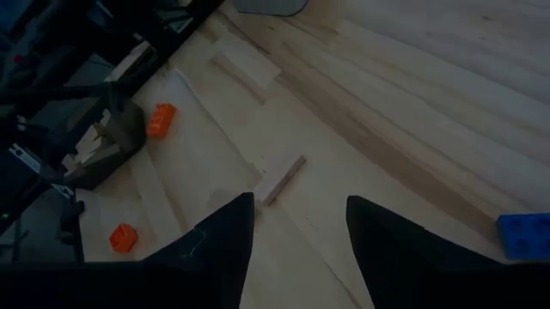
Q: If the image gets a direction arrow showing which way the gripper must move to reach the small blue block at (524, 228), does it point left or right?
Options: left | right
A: right
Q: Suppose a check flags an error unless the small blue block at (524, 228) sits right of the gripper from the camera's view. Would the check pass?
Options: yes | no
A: yes
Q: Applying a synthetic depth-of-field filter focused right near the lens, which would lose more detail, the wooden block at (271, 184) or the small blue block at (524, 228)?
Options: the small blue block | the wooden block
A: the wooden block
